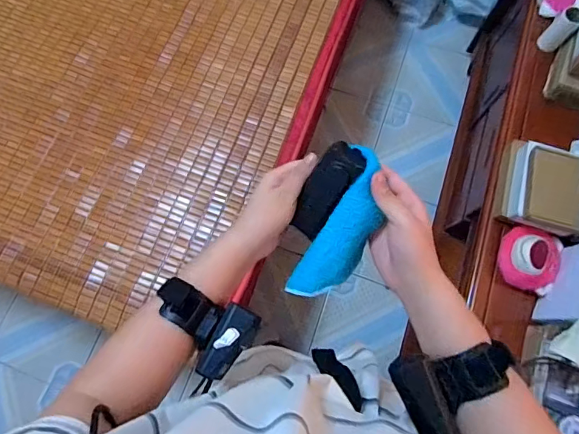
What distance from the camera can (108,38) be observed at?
1.052m

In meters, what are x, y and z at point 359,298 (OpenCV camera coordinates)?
(0.212, 0.237, 1.366)

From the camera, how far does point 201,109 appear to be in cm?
99.4

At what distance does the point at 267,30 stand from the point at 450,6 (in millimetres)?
955

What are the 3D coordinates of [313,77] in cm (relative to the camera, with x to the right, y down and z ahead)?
(5.7, -33.9, 101.2)

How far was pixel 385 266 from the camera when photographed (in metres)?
0.441

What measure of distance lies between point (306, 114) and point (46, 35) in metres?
0.700

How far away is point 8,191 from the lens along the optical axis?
94.4 cm

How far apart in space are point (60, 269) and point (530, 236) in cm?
90.0

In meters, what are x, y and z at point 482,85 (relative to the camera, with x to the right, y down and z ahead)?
(0.615, -0.422, 1.348)

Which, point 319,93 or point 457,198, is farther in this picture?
point 457,198

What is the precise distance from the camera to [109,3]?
3.536 ft

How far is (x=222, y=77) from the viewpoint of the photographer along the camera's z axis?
1.014 meters

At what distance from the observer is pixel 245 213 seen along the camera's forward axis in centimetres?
45.2

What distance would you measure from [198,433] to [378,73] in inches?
60.48

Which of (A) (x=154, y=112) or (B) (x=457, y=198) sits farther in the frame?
(B) (x=457, y=198)

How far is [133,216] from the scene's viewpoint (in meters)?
0.935

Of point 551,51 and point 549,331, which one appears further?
point 551,51

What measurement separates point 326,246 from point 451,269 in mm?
916

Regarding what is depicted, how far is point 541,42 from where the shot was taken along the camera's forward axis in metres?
0.950

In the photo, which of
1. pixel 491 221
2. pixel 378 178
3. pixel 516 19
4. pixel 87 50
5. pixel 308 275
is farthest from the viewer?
pixel 516 19

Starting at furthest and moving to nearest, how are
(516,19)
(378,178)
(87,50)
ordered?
(516,19) > (87,50) > (378,178)

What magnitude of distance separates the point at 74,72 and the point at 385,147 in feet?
3.276
